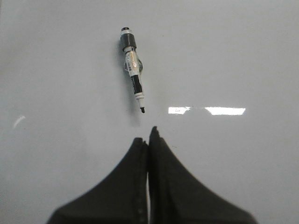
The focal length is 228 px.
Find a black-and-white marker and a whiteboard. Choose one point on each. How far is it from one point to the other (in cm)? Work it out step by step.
Black-and-white marker: pixel (133, 67), depth ≈ 35.5 cm
Whiteboard: pixel (243, 52), depth ≈ 37.8 cm
Difference in the image plane ≈ 18.1 cm
Depth difference = 37.8 − 35.5 = 2.3 cm
Straight-line distance = √(difference in the image plane² + depth difference²) = √(18.1² + 2.3²) = 18.2 cm
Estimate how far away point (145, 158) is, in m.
0.107
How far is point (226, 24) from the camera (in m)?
0.386
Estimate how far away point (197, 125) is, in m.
0.364
